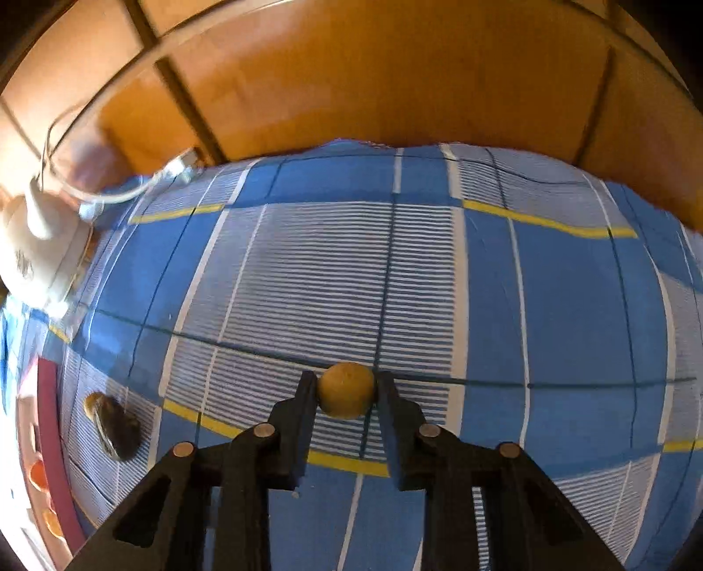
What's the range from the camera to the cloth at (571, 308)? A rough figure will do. 12 centimetres
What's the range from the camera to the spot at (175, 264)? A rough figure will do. 18 centimetres
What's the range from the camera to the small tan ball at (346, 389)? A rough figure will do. 11 centimetres
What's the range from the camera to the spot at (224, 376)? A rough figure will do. 14 centimetres
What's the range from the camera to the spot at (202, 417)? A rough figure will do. 13 centimetres
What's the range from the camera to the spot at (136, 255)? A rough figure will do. 20 centimetres
